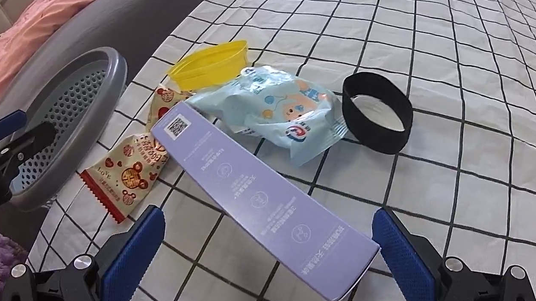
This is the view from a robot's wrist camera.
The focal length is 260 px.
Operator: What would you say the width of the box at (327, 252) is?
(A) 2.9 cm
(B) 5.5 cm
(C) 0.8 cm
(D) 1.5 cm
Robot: (A)
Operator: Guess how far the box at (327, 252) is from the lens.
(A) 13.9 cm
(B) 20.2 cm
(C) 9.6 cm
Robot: (C)
